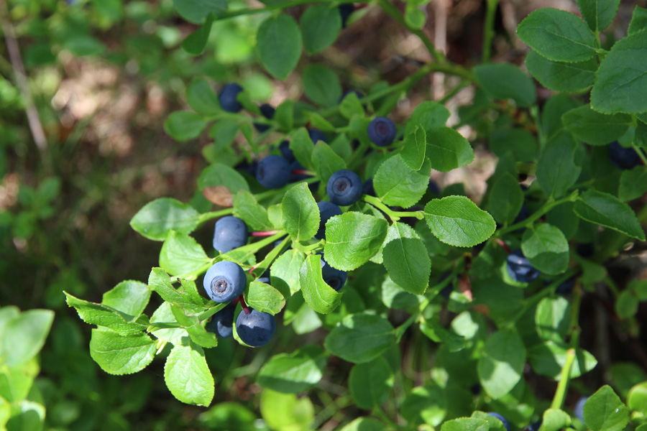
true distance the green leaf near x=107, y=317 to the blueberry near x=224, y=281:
2.3 cm
